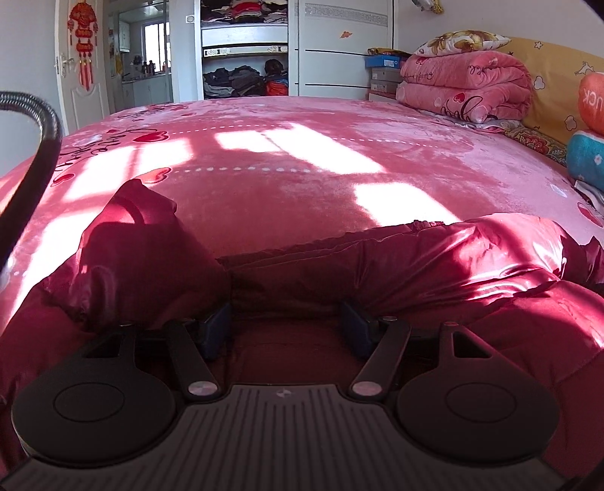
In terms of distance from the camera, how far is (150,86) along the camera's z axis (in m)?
4.305

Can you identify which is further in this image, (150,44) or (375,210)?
(150,44)

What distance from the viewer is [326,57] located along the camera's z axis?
6.109 ft

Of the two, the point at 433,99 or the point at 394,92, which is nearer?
the point at 433,99

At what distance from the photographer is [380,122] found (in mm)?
641

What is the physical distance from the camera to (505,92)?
0.736 m

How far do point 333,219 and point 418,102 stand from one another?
1.184 m

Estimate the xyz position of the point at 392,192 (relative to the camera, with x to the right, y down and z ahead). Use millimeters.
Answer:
(117, -51, 297)

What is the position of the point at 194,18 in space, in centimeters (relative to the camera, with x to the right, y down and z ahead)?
(-67.0, -158.3, 148.9)

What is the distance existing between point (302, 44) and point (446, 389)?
2.304 m

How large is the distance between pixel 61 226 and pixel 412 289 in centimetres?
32.5

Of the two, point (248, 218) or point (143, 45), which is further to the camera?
point (143, 45)

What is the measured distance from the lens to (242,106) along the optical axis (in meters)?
0.882

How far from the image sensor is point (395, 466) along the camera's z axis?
0.037 metres

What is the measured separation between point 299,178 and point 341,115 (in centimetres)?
46.9

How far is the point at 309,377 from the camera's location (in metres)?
0.116

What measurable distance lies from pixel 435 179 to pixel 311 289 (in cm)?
29.7

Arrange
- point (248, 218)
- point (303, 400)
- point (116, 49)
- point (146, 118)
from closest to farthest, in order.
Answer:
point (303, 400) → point (248, 218) → point (146, 118) → point (116, 49)

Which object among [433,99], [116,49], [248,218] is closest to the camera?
[248,218]

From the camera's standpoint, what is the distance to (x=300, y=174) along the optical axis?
331 millimetres

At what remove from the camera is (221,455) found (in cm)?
4.2

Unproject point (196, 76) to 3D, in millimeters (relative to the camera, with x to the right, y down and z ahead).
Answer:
(-671, -1189, 1757)

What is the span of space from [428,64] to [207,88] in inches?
64.21
